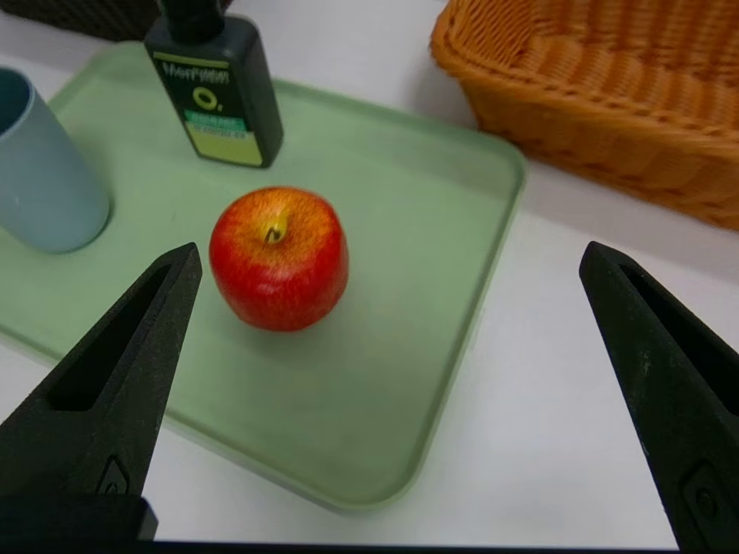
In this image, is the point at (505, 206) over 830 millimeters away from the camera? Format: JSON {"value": false}
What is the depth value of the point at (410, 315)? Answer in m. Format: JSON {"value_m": 0.306}
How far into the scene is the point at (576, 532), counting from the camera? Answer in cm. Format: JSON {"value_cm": 24.8}
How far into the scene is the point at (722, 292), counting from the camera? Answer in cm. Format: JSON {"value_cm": 31.0}
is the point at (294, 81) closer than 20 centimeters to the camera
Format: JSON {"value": false}
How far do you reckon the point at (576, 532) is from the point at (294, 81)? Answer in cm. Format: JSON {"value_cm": 37.3}
